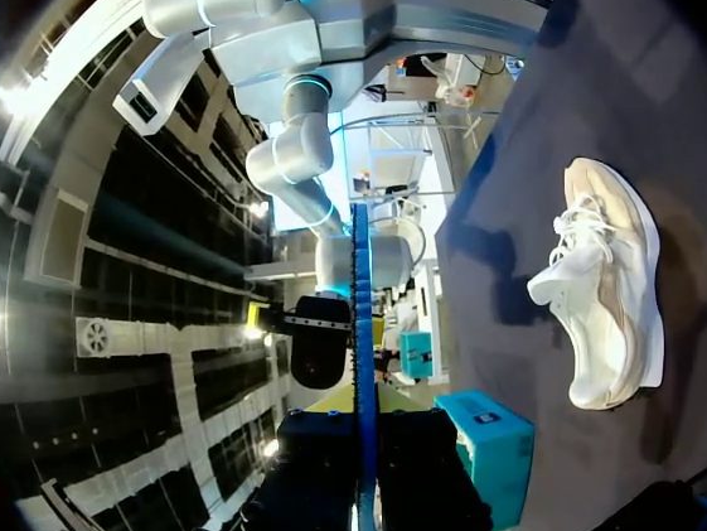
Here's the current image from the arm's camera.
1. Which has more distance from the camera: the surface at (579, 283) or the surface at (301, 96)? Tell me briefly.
the surface at (301, 96)
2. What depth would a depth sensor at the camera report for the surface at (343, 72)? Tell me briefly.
Maybe 56 cm.
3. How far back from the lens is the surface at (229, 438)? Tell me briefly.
About 468 cm from the camera.
